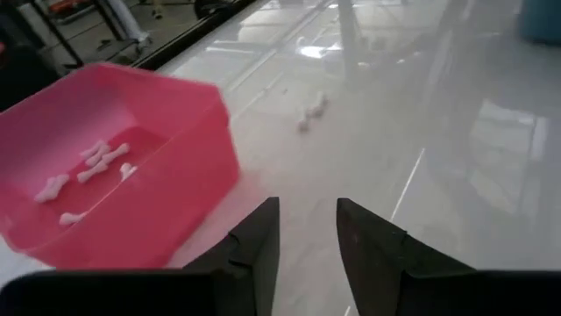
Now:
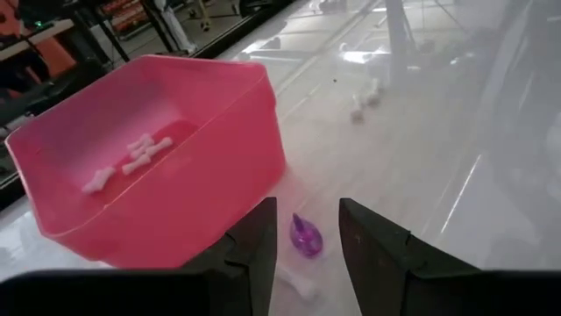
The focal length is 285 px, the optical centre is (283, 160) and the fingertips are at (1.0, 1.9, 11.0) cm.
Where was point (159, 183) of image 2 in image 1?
[125, 198]
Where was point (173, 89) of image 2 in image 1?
[128, 98]
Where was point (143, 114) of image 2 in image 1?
[97, 121]
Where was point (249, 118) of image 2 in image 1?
[206, 135]
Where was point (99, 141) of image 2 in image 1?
[50, 149]
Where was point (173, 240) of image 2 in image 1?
[139, 245]
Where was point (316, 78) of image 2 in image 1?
[274, 71]
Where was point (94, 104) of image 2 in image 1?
[43, 113]
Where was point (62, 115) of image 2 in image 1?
[7, 124]
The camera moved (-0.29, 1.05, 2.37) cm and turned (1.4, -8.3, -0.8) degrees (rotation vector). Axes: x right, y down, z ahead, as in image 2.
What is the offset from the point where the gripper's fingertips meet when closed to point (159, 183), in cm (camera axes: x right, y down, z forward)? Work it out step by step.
Same point in image 1: (125, 198)
Lens distortion: small
With the camera's turn undone = (125, 198) rotated by (-1.4, 8.3, 0.8) degrees = (174, 201)
Shift in y = 201 − 183 = 18 px
Pixels from centre = 201 − 160 = 41 px
Depth = (focal length × move down − pixels from centre × move ahead) / shift = (285 × 1.05 − 41 × 2.37) / 18 = (299.25 − 97.17) / 18 = 202.08 / 18 = 11.2 cm
Right of the camera = (x − centre x) × depth / focal length = (159 − 283) × 11.2 / 285 = -4.9 cm
Down from the camera = (y − centre y) × depth / focal length = (183 − 160) × 11.2 / 285 = 0.9 cm
Offset = (right, down, depth) − fingertips = (-4.9, 0.9, 11.2) − (1.0, 1.9, 11.0) = (-5.9, -1.0, 0.2) cm
Between the fingers? no
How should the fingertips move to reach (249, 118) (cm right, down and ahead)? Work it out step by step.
Same point in image 1: (206, 135)
Lens distortion: small
With the camera's turn undone = (206, 135) rotated by (-1.4, 8.3, 0.8) degrees = (249, 142)
Shift in y = 142 − 118 = 24 px
Pixels from centre = 142 − 160 = -18 px
Depth = (focal length × move down − pixels from centre × move ahead) / shift = (285 × 1.05 − (-18) × 2.37) / 24 = (299.25 − (-42.66)) / 24 = 341.91 / 24 = 14.2 cm
Right of the camera = (x − centre x) × depth / focal length = (249 − 283) × 14.2 / 285 = -1.7 cm
Down from the camera = (y − centre y) × depth / focal length = (118 − 160) × 14.2 / 285 = -2.1 cm
Offset = (right, down, depth) − fingertips = (-1.7, -2.1, 14.2) − (1.0, 1.9, 11.0) = (-2.7, -4.0, 3.2) cm
Between the fingers? no
